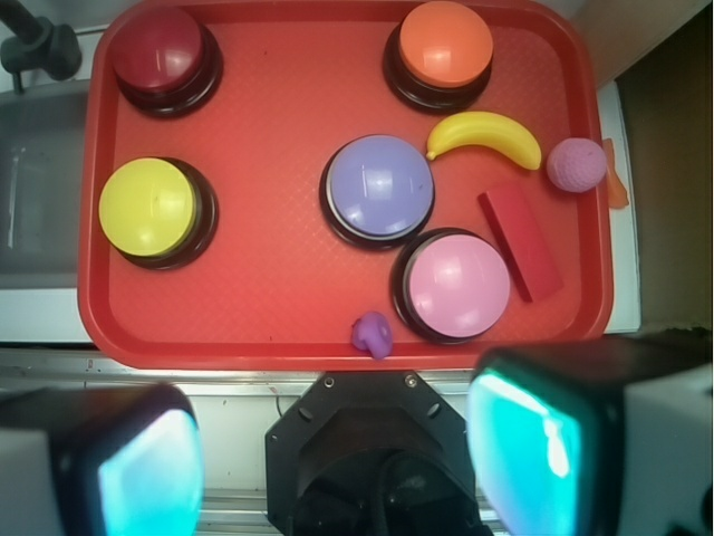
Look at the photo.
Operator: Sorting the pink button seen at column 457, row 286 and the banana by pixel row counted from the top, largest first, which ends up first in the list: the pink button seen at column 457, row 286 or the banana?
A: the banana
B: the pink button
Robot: B
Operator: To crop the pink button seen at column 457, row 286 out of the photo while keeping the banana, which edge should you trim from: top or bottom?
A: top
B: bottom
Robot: B
